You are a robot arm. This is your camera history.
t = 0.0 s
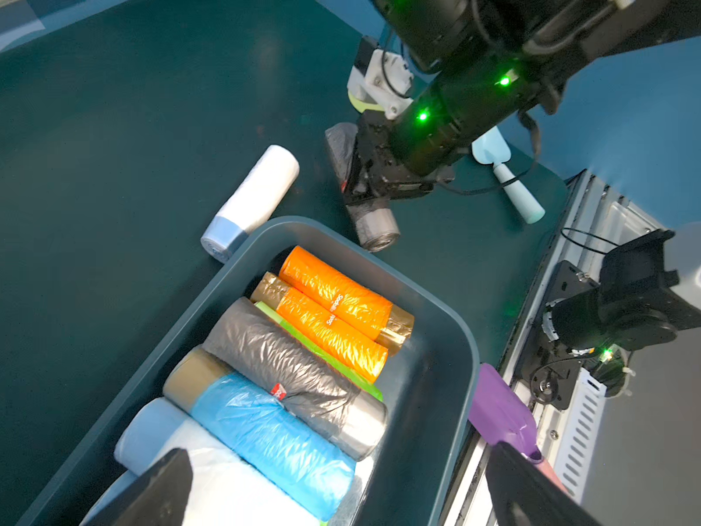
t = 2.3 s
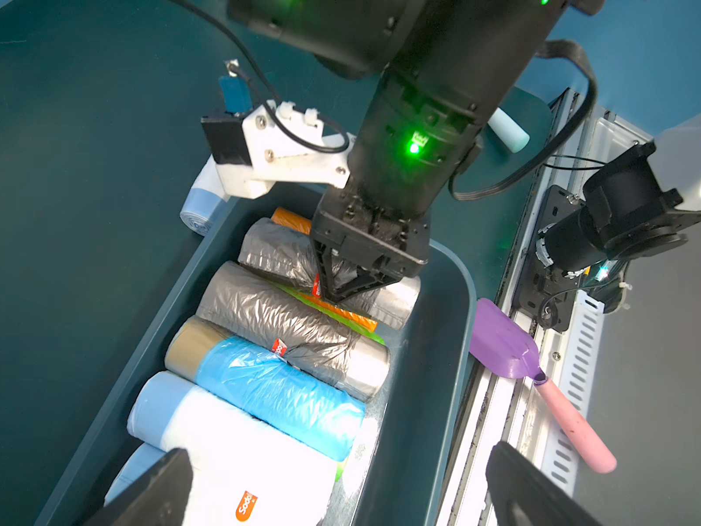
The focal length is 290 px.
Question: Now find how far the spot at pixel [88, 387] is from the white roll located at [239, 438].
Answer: 17.4 cm

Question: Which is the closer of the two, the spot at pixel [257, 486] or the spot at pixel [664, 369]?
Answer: the spot at pixel [257, 486]

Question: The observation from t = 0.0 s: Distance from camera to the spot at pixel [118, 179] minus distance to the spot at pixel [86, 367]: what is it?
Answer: 8.0 cm

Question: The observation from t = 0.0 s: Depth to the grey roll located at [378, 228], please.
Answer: 33.5 cm

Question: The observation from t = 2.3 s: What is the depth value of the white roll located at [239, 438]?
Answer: 19.4 cm

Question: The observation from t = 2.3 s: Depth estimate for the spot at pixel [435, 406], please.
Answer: 26.2 cm

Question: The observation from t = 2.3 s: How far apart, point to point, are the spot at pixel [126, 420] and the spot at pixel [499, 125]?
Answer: 56.5 cm

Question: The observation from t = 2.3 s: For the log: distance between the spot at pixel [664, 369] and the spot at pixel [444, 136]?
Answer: 47.1 cm

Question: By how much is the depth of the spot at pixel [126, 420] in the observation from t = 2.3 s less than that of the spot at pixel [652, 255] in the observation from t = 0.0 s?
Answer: 9.8 cm

